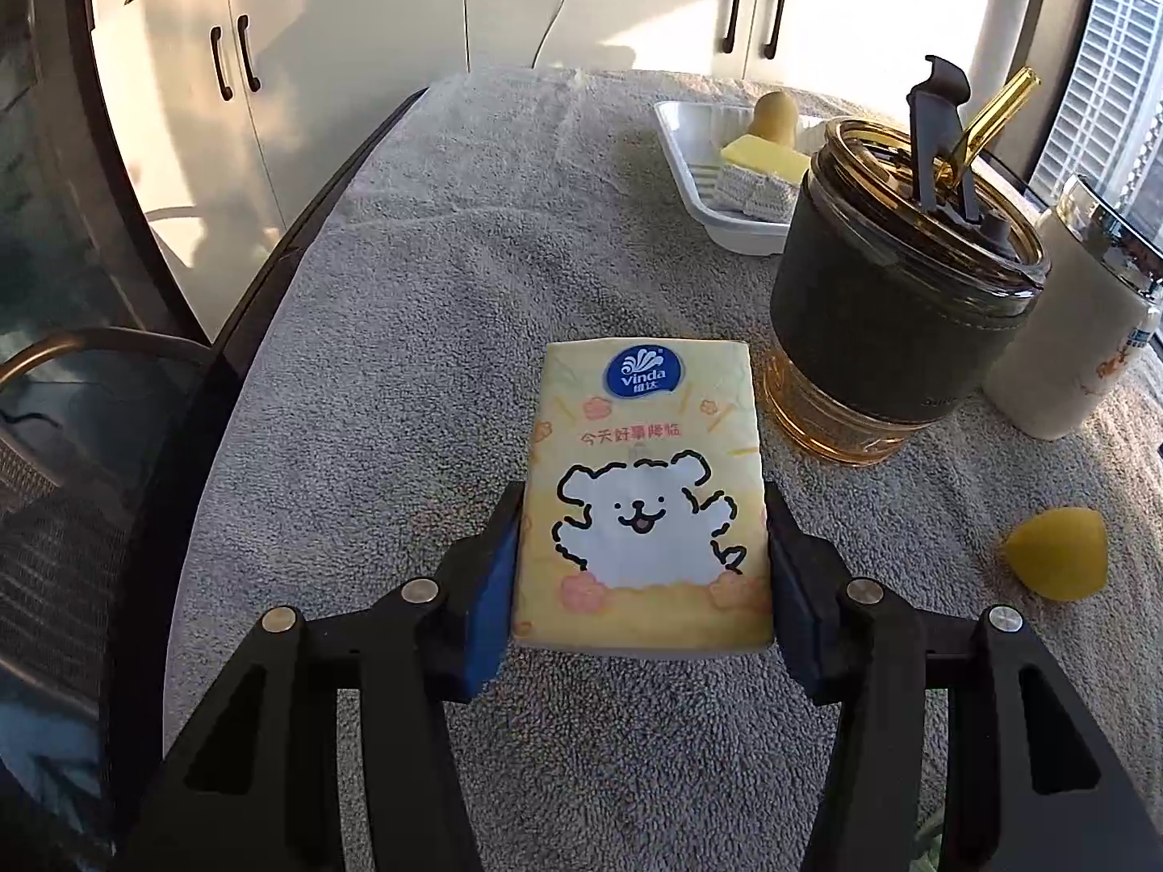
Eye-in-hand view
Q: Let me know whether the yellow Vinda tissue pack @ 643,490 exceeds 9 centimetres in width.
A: No.
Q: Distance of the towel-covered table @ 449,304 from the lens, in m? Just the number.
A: 0.228
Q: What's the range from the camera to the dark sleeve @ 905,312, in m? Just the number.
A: 0.120
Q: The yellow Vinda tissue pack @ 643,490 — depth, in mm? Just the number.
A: 102
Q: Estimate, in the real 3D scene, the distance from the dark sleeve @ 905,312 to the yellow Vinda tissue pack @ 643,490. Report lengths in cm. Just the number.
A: 8.4
